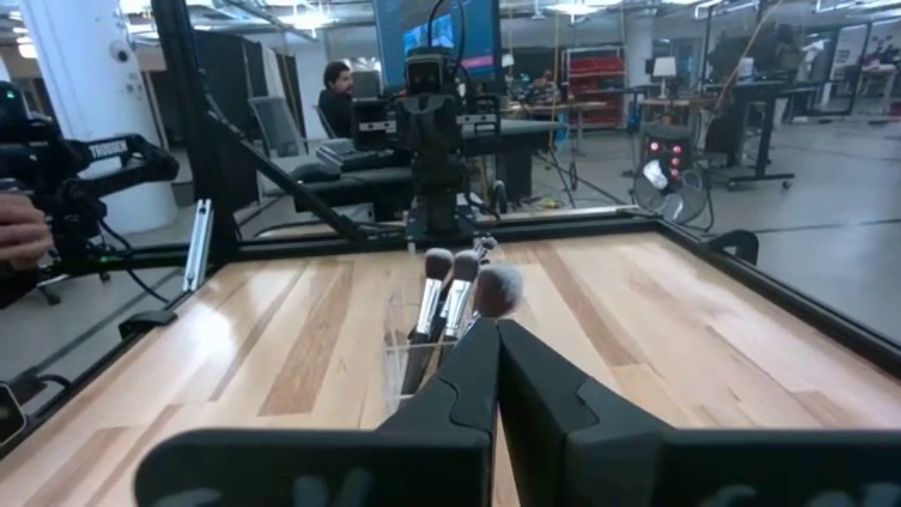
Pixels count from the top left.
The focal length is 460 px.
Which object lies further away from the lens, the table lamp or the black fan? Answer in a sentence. I think the table lamp.
